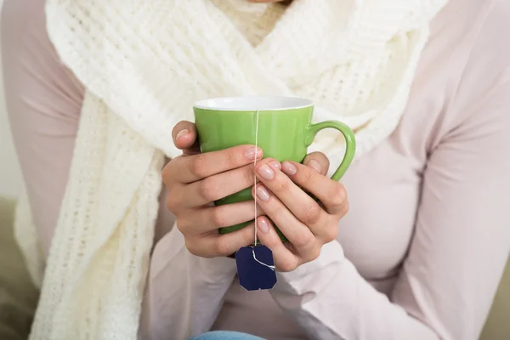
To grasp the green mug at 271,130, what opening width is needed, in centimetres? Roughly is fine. Roughly 12 cm
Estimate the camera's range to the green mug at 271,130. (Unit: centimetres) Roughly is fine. Roughly 49 cm
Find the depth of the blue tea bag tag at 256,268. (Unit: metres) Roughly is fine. Roughly 0.51 m
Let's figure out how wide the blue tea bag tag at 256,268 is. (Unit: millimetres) Roughly 28 mm
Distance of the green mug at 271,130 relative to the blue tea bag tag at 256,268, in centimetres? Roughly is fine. Roughly 10 cm
